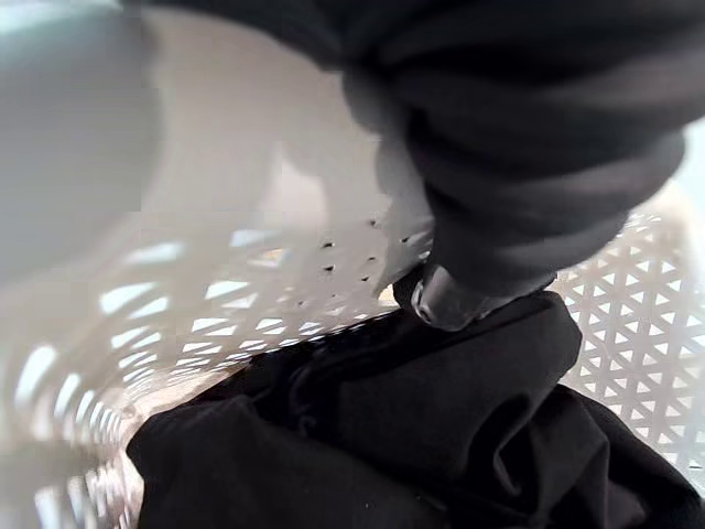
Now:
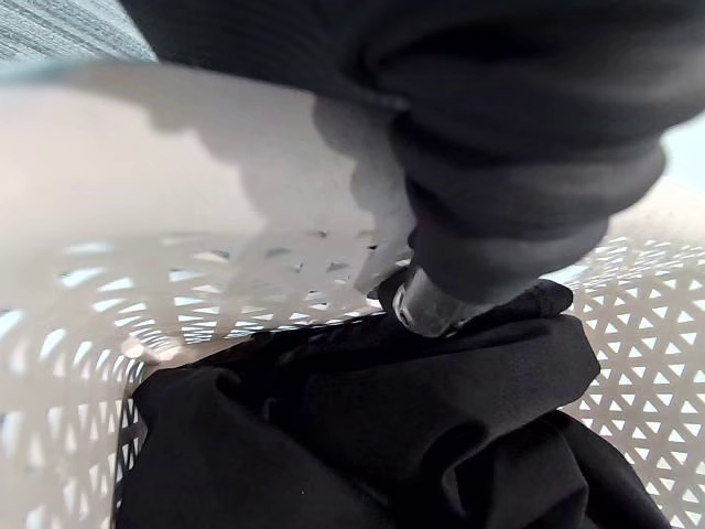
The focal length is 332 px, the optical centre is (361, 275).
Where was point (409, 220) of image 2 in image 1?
moved
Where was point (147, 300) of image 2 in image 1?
moved
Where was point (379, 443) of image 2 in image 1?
moved
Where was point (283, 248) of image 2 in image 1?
moved
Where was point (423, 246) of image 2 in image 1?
on the gripper
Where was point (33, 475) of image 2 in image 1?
out of view
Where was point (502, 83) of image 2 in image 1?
on the gripper
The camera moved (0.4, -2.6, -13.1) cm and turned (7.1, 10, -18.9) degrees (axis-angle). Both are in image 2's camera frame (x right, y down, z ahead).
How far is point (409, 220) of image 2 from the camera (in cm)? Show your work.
Match in image 1: it moved, so can't triangulate
Estimated depth ≈ 6.9 cm
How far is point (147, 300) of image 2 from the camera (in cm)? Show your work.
Match in image 1: it moved, so can't triangulate
Estimated depth ≈ 8.5 cm
